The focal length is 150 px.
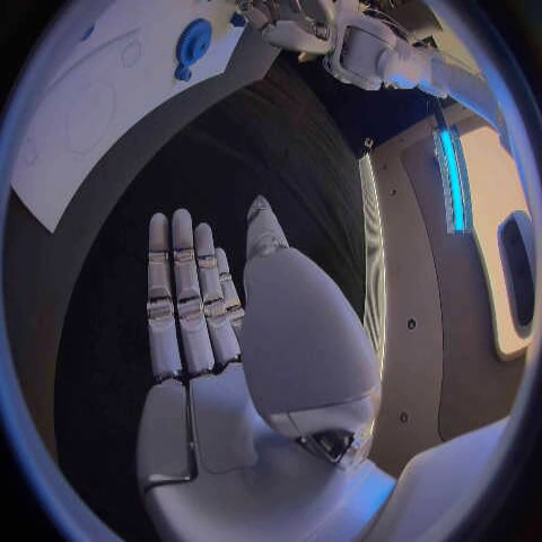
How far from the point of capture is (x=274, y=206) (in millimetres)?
650

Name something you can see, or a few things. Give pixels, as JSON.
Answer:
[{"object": "gear", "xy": [193, 43]}]
